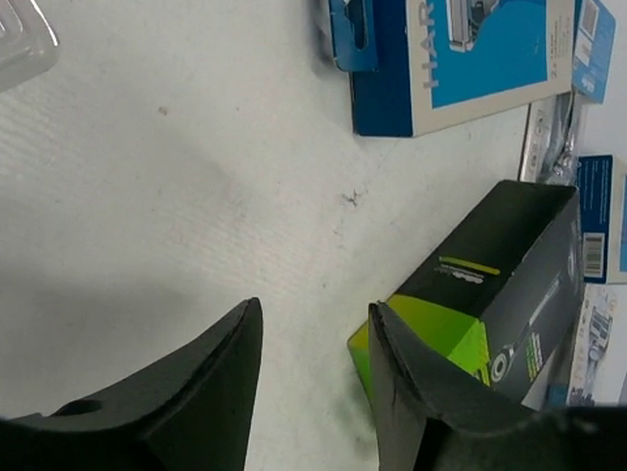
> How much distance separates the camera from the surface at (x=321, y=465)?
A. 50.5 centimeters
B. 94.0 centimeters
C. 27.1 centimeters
C
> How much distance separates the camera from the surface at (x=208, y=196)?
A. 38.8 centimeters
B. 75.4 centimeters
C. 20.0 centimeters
C
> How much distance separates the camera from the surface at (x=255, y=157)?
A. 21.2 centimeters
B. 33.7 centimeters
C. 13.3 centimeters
A
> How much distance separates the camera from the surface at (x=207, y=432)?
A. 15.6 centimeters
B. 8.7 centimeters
B
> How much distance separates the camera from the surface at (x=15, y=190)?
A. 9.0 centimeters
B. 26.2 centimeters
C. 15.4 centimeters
C
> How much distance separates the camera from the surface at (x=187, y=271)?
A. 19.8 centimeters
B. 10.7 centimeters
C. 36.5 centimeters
A
